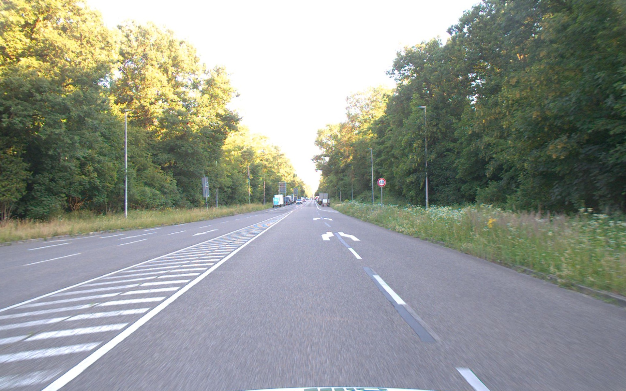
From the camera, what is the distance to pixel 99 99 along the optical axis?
2951cm

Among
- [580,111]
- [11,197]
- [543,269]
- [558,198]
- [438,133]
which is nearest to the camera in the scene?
[543,269]

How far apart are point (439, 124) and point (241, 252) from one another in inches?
1259

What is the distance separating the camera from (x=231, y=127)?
61.9 metres

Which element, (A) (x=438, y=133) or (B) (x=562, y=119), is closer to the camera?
(B) (x=562, y=119)

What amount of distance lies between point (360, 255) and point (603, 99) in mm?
12000

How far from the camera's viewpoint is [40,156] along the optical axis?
37213mm

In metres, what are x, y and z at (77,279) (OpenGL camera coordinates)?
(-5.11, -1.76, -11.19)

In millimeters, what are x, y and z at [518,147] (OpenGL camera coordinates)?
(9768, 2087, -25634)

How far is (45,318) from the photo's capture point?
23.6 ft

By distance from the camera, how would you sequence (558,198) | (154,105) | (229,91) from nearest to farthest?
(558,198), (229,91), (154,105)

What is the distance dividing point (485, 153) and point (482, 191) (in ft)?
10.4

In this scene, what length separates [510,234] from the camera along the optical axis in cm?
1443

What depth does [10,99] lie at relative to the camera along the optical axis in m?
27.3

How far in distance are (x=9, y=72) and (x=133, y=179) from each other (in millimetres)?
18396

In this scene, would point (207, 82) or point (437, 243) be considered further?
point (207, 82)

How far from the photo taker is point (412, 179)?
4330 cm

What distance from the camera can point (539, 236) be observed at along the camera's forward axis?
39.3ft

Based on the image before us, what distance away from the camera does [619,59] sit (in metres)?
16.5

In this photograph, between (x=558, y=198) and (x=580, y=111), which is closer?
(x=580, y=111)

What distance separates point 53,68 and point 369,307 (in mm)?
29428

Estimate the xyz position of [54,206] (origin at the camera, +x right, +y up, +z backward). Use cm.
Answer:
(-1738, -89, -3471)

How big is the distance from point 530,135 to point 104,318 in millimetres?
20232
